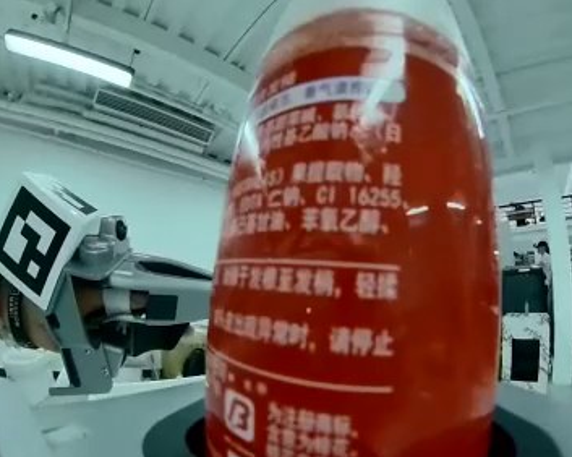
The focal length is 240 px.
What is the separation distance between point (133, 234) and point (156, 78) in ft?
5.339

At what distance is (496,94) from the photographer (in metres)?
1.411

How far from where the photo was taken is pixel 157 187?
299.3 cm

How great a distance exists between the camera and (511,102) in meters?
1.559

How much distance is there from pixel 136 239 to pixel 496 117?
3.883 meters

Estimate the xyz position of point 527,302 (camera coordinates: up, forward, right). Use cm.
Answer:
(-78.7, 175.6, 260.3)

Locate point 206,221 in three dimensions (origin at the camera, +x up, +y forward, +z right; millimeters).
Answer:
(101, 3285, -1039)

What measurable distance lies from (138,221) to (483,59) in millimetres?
3603

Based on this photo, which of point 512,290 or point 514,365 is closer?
point 514,365

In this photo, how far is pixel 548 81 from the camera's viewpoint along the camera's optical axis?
1.161 m

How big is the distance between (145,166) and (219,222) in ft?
3.782

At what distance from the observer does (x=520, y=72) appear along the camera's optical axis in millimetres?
1235

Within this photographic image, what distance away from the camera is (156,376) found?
2412 millimetres

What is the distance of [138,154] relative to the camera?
279.0 cm

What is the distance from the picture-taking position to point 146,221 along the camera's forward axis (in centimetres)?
286.8

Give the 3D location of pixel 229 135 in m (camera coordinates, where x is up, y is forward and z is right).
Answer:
(1.099, 2.934, -0.697)

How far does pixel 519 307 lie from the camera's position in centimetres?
182.0

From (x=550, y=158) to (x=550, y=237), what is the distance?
965 millimetres

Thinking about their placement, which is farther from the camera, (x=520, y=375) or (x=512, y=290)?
(x=512, y=290)

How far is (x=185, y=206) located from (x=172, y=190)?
10.04 inches
